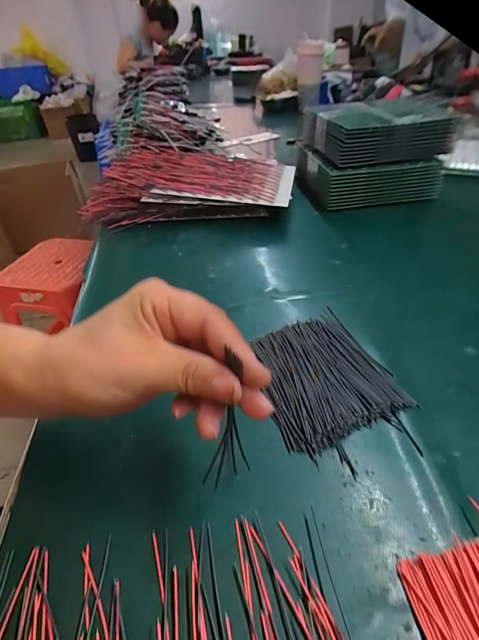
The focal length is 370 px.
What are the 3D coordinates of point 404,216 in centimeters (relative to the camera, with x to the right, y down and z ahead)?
(27.8, -17.5, 61.7)

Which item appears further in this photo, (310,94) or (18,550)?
(310,94)

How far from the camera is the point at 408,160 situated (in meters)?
0.584

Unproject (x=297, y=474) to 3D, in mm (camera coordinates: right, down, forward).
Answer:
(41, 109, 259)

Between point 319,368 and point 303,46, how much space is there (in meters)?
1.241

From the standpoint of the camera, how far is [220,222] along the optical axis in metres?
0.614

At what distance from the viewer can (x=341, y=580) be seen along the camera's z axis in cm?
20.9

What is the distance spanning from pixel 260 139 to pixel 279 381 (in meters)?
0.917

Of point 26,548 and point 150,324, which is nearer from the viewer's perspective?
point 150,324

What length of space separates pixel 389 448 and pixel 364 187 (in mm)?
470

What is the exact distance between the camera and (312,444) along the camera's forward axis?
0.884 ft

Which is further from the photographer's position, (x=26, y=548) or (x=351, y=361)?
(x=351, y=361)

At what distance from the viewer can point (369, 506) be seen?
0.781 ft

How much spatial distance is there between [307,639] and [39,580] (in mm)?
152

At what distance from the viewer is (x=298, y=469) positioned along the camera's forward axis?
0.861 feet

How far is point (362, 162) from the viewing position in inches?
23.18

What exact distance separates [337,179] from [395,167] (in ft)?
0.326

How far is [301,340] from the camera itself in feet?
1.134

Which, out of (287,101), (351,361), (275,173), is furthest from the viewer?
(287,101)

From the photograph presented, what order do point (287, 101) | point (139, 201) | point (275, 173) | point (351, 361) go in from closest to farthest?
point (351, 361)
point (139, 201)
point (275, 173)
point (287, 101)

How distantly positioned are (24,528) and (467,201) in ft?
2.433

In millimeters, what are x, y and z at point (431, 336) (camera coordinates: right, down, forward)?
(187, 16, 357)

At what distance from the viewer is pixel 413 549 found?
21.7 cm
